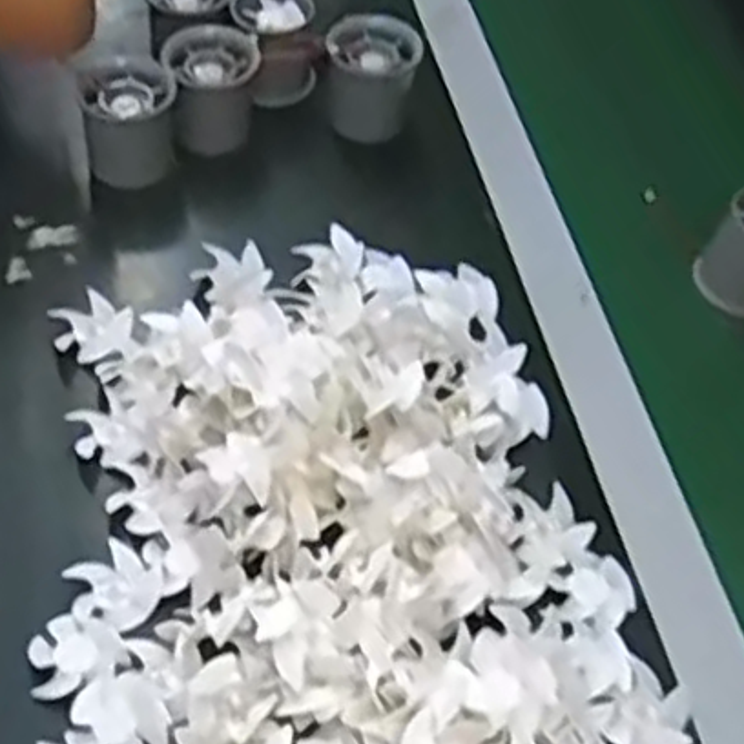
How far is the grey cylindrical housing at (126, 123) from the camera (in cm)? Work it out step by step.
Edges: (126, 57), (126, 191)
Real size ≈ 8.0 cm
Apparent size = 191 - 57 = 134 px
Focal length ≈ 1140 px
Distance from the camera = focal length × real size / apparent size = 1140 × 8.0 / 134 = 68.1 cm
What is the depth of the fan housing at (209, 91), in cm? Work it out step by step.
Edges: (209, 24), (210, 158)
Real size ≈ 8.1 cm
Apparent size = √((210 - 209)² + (158 - 24)²) = 134 px
Distance from the camera = focal length × real size / apparent size = 1140 × 8.1 / 134 = 68.9 cm
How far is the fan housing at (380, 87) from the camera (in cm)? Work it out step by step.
Edges: (374, 13), (374, 144)
Real size ≈ 8.1 cm
Apparent size = 144 - 13 = 131 px
Distance from the camera = focal length × real size / apparent size = 1140 × 8.1 / 131 = 70.5 cm
